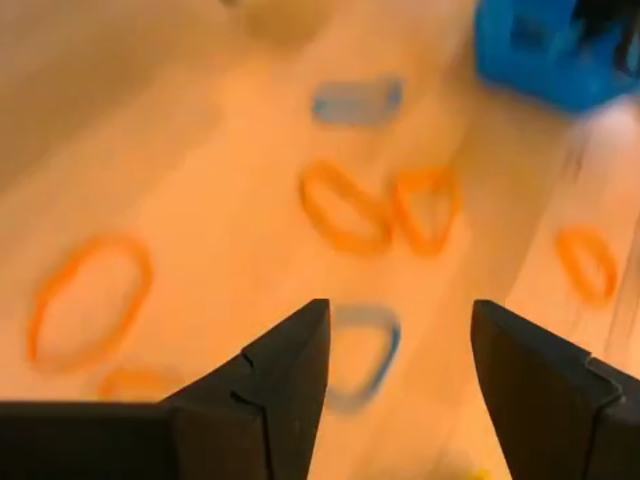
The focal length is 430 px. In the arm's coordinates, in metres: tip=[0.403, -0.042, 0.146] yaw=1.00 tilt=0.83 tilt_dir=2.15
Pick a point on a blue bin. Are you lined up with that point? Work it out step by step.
Blue bin: pixel (532, 59)
Spot straight below the gripper: (267, 375)
Error right in the image ~ 0.185 m
Error up in the image ~ 0.251 m
Image right, in the arm's axes = (cos(yaw), sin(yaw)) = (cos(1.00), sin(1.00)) = (0.540, 0.841)
Image up, in the arm's axes = (-sin(yaw), cos(yaw)) = (-0.841, 0.540)
Move = error right * image right + error up * image up = 0.185 * (0.540, 0.841) + 0.251 * (-0.841, 0.540) = (-0.111, 0.291) m
Target = tip + move = (0.403, -0.042) + (-0.111, 0.291) = (0.292, 0.249) m
Length of the move = sqrt((-0.111)**2 + 0.291**2) = 0.311 m
Lined up (within 0.02 m)? 0.311 >= 0.02, so no
